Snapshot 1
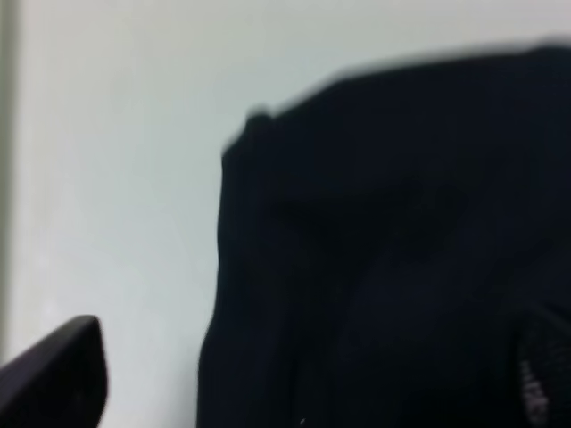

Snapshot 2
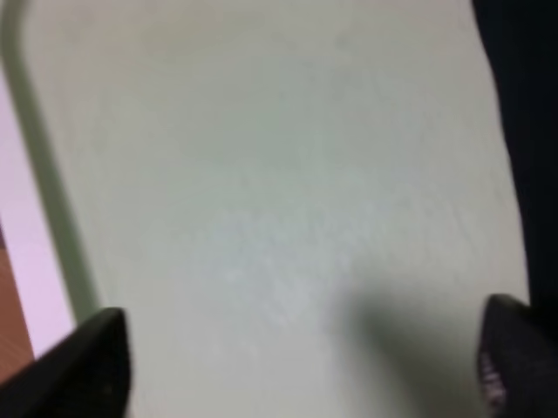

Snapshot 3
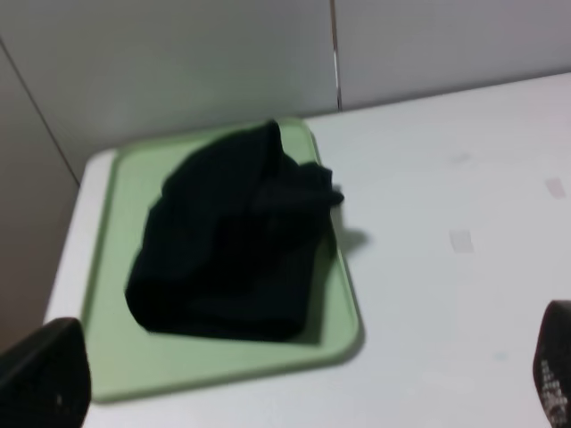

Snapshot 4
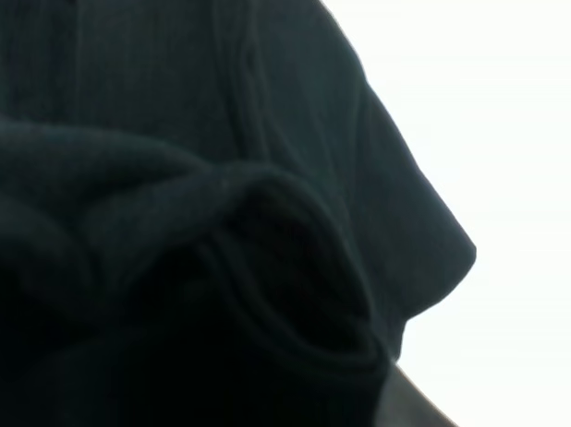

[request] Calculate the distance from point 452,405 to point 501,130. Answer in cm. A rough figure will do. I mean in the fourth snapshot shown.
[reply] 19 cm
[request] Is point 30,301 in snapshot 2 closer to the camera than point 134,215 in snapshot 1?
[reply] no
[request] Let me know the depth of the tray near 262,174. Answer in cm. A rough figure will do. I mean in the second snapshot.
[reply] 22 cm
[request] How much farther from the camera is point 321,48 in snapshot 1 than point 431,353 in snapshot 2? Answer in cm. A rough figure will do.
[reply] 3 cm
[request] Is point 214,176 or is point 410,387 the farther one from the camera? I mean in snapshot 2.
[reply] point 214,176
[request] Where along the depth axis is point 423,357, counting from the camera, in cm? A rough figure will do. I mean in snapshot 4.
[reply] 31 cm
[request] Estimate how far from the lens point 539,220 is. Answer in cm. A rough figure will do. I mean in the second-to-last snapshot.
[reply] 55 cm
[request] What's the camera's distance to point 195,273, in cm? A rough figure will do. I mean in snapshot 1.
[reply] 19 cm
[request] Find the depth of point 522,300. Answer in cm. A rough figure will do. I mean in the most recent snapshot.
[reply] 36 cm
